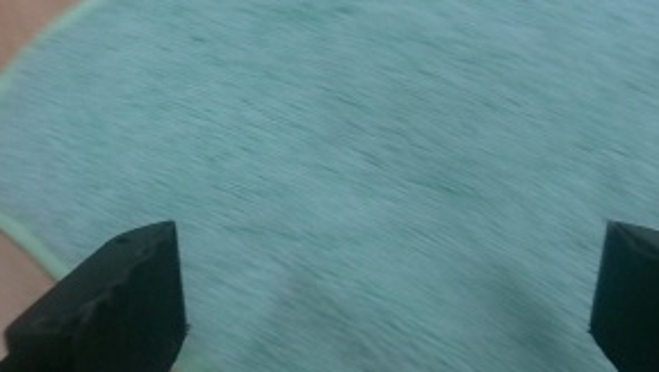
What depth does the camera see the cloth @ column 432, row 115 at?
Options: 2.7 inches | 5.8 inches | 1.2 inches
5.8 inches
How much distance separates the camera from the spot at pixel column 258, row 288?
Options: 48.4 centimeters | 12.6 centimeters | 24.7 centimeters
12.6 centimeters
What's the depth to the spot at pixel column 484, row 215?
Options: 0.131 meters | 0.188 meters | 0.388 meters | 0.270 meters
0.131 meters
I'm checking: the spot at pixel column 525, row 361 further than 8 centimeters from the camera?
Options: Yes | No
Yes
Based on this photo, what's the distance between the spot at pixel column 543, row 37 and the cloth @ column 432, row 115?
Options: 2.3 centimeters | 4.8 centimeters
4.8 centimeters
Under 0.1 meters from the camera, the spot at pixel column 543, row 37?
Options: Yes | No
No
